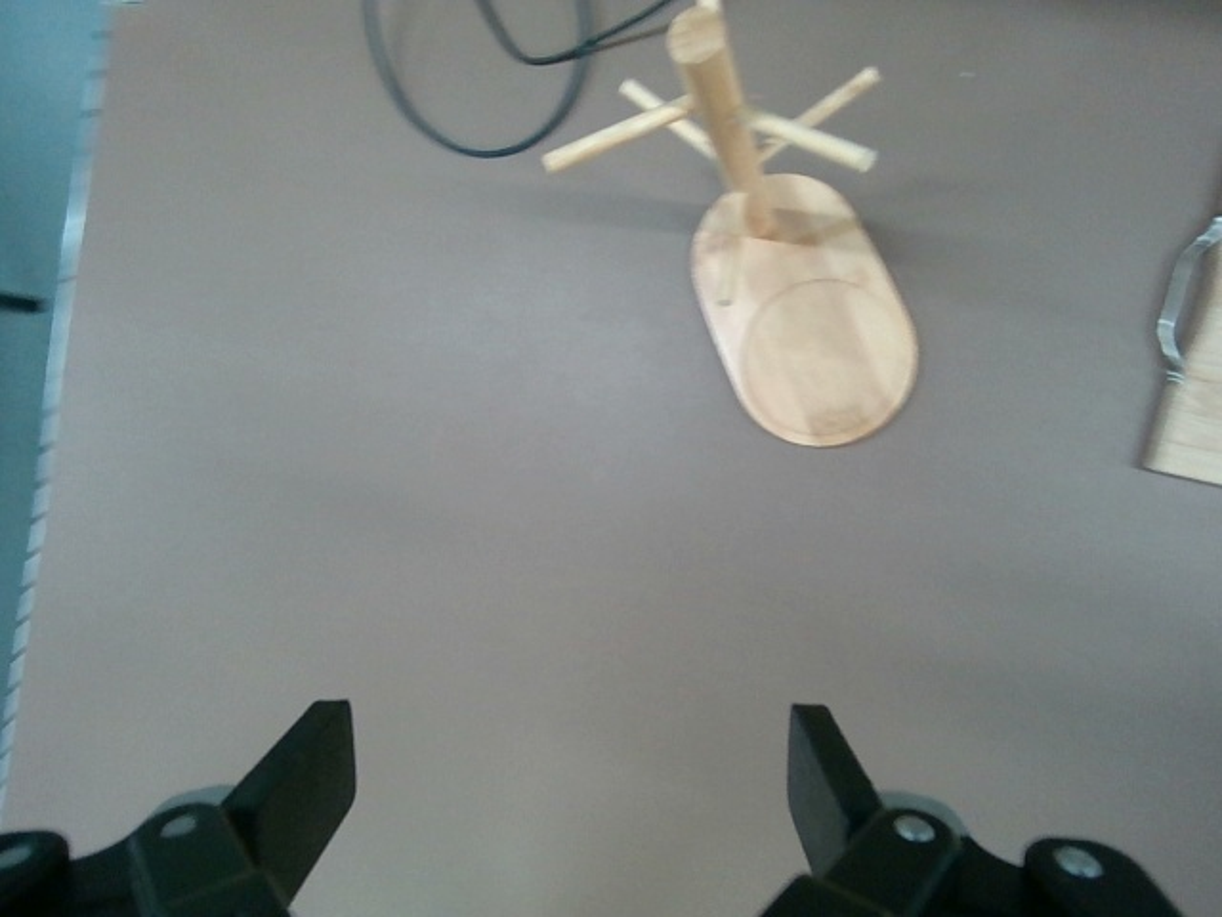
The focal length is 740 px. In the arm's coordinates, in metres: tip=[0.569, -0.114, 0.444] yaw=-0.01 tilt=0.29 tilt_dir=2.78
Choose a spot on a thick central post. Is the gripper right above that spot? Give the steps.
Thick central post: at (697, 46)
Spot straight below the gripper: (755, 547)
Gap right in the picture ~ 0.008 m, ignoring height (the point only appears left of the landing spot because of the viewpoint)
Gap up in the picture ~ 0.241 m
Picture right, in the arm's axes = (cos(yaw), sin(yaw)) = (cos(-0.01), sin(-0.01)) = (1.000, -0.010)
Picture up, in the arm's axes = (-sin(yaw), cos(yaw)) = (0.010, 1.000)
Move = gap right * picture right + gap up * picture up = 0.008 * (1.000, -0.010) + 0.241 * (0.010, 1.000) = (0.010, 0.241) m
Target = tip + move = (0.569, -0.114) + (0.010, 0.241) = (0.579, 0.127) m
Distance to move = sqrt(0.010**2 + 0.241**2) = 0.241 m
Lined up (within 0.02 m)? 0.241 >= 0.02, so no
